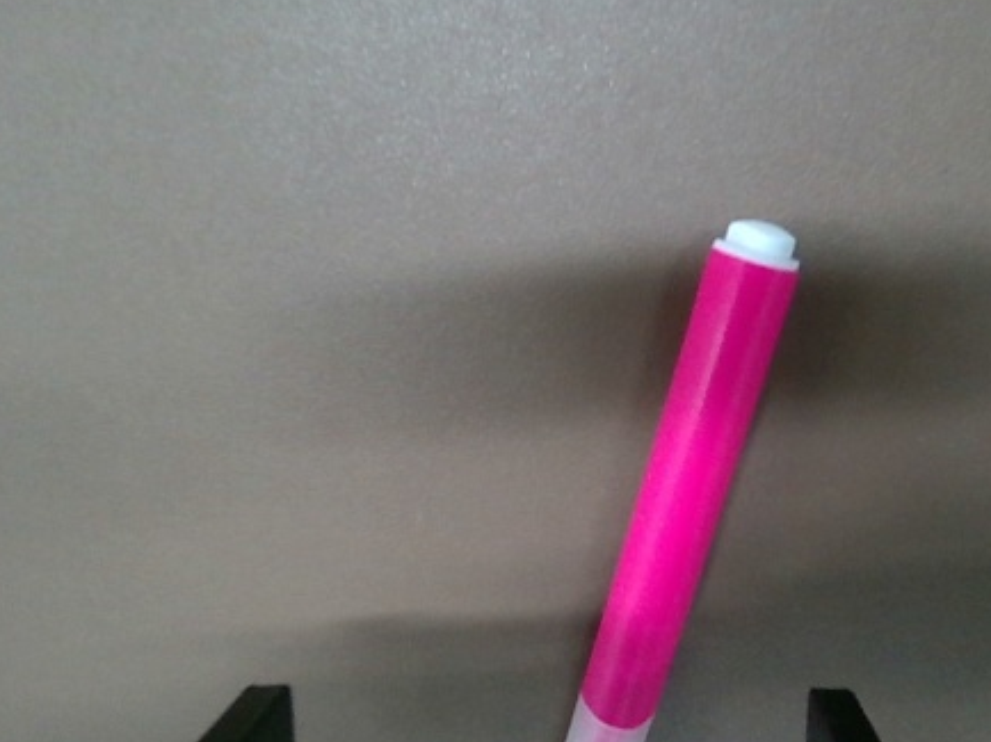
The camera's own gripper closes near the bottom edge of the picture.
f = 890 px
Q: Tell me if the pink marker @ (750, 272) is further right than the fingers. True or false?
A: true
